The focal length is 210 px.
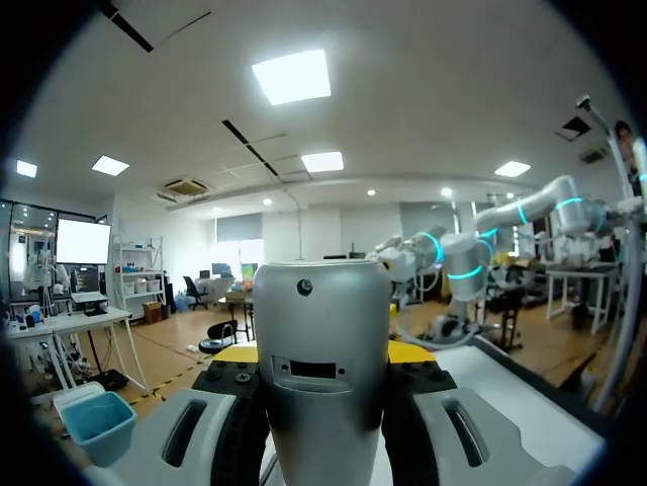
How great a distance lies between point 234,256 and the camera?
515.1cm

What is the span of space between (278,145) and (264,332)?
294.6 centimetres

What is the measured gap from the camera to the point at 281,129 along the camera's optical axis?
218.3cm

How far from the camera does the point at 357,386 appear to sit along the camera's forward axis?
0.064m

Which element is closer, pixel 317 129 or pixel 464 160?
pixel 317 129

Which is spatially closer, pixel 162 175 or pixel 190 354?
pixel 190 354

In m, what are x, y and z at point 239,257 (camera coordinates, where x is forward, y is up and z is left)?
(5.141, -0.181, 2.287)

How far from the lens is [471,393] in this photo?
0.163 feet

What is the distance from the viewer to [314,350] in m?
0.065

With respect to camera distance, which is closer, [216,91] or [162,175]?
[216,91]

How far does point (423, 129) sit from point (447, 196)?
2.792 metres

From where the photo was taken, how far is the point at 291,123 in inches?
82.47

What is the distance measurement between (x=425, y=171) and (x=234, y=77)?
345.0 cm

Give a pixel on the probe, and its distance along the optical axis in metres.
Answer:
(322,405), 0.063 metres

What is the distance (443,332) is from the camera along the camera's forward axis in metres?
2.023

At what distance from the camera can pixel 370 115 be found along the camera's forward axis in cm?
202.1

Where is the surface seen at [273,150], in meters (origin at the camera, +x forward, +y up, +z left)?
(2.666, 1.385, 0.764)

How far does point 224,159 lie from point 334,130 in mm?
1630
